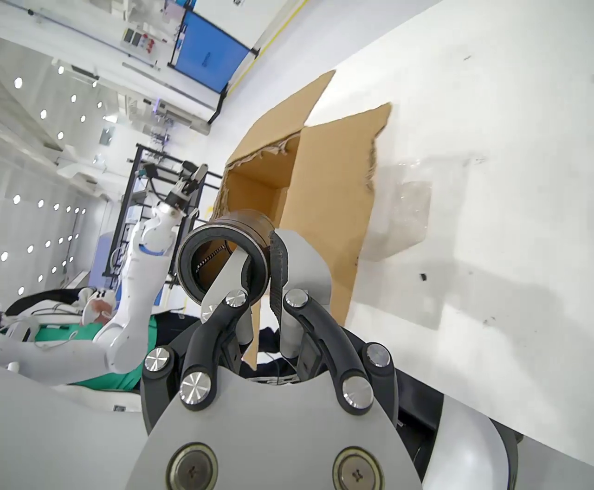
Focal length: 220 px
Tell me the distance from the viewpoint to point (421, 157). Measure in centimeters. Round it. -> 32 centimeters.
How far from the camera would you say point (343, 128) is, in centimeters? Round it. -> 25 centimeters.
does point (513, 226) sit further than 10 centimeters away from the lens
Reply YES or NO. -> YES.
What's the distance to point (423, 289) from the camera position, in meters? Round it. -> 0.28 meters.
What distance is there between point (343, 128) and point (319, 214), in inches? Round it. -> 4 inches.
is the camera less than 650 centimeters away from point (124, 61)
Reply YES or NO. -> YES.
